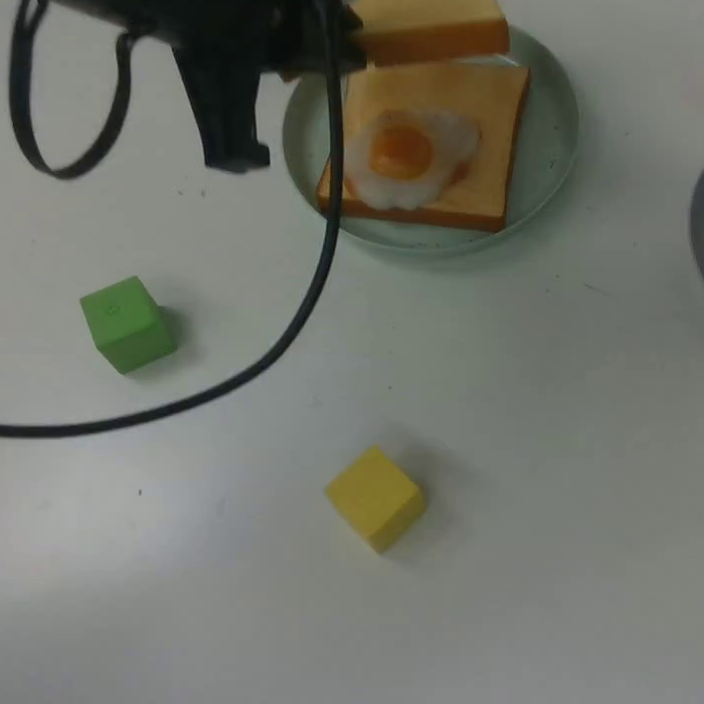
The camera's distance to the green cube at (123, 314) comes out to 20 inches.
